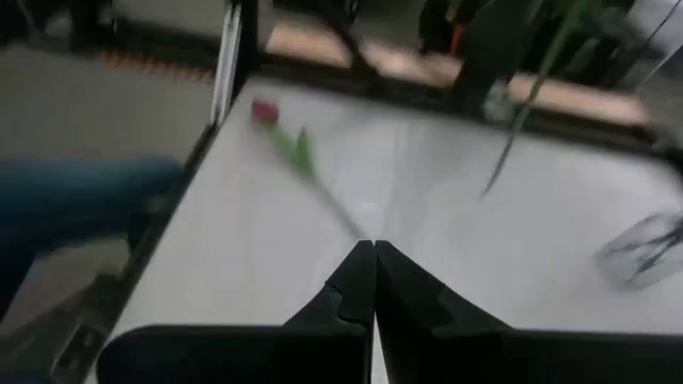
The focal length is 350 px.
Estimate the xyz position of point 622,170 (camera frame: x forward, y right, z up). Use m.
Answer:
(0.548, 0.448, 0.038)

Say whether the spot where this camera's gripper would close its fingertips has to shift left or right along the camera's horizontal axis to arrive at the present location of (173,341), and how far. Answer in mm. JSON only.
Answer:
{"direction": "left", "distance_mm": 28}

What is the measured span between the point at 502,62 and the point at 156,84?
182.8 centimetres

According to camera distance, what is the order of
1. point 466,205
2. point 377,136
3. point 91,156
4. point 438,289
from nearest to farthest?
point 438,289 → point 466,205 → point 377,136 → point 91,156

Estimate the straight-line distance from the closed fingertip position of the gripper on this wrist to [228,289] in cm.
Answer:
26.9

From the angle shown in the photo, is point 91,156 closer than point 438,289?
No

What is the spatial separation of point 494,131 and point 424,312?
564 mm

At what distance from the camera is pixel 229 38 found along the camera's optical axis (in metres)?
0.481

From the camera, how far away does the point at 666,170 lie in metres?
0.565

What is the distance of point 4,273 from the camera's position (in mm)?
455

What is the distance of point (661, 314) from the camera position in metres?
0.392

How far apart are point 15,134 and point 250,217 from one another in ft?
5.614

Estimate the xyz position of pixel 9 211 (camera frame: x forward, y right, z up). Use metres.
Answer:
(0.464, -0.454, -0.025)

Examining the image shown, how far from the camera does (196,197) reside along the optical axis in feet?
1.300

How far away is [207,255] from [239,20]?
1.075ft

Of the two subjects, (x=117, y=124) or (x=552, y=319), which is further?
(x=117, y=124)

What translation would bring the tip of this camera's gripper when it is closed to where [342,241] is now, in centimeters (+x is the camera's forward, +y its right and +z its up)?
(28.0, -1.2, -3.6)

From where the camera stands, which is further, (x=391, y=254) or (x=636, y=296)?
(x=636, y=296)

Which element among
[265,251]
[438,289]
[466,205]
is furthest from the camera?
[466,205]

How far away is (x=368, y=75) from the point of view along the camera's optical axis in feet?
1.725

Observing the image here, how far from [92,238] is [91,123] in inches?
54.35

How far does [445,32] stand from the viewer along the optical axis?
1861 mm

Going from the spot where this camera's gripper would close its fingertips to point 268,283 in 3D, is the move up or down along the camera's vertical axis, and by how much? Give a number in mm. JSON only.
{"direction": "down", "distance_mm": 72}

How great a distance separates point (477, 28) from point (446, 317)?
19.81 inches

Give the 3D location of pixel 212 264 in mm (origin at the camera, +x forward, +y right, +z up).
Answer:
(350, -133, -72)

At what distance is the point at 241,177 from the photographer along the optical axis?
1.395ft

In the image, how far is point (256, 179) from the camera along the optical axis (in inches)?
16.80
